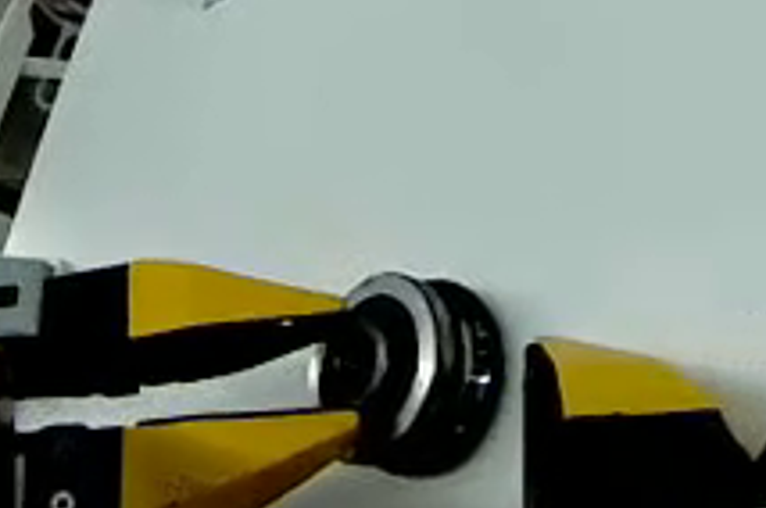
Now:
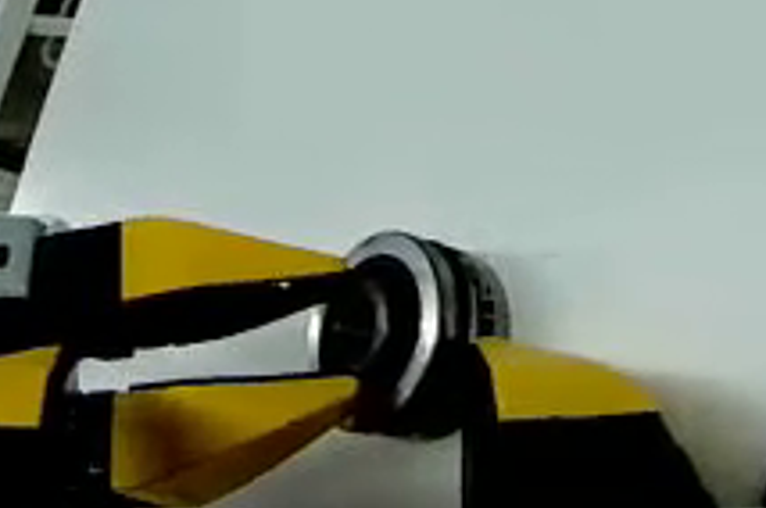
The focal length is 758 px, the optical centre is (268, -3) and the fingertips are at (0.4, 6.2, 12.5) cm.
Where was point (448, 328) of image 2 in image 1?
[444, 364]
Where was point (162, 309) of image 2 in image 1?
[168, 347]
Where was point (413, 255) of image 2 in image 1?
[410, 295]
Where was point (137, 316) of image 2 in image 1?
[144, 354]
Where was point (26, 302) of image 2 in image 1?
[36, 340]
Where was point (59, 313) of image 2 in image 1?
[66, 350]
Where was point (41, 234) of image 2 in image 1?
[49, 275]
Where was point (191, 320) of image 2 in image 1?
[196, 357]
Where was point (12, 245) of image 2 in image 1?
[21, 285]
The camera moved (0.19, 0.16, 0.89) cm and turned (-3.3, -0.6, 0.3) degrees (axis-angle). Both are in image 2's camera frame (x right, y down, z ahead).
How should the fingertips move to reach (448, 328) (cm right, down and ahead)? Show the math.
Match in image 1: (444, 364)
Lens distortion: too large to triangulate
Estimated depth ≈ 12.5 cm
Right of the camera ≈ 3.2 cm
Down from the camera ≈ 6.0 cm
From the fingertips = (right, down, depth) - fingertips = (3.2, 6.0, 12.5) - (0.4, 6.2, 12.5) = (2.8, -0.2, 0.0) cm
Would the fingertips close on that exact spot? maybe
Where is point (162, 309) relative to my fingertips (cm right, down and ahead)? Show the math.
Match in image 1: (168, 347)
Lens distortion: too large to triangulate
Estimated depth ≈ 14.4 cm
Right of the camera ≈ -2.2 cm
Down from the camera ≈ 6.4 cm
From the fingertips = (right, down, depth) - fingertips = (-2.2, 6.4, 14.4) - (0.4, 6.2, 12.5) = (-2.6, 0.2, 1.9) cm
Would the fingertips close on that exact spot? no
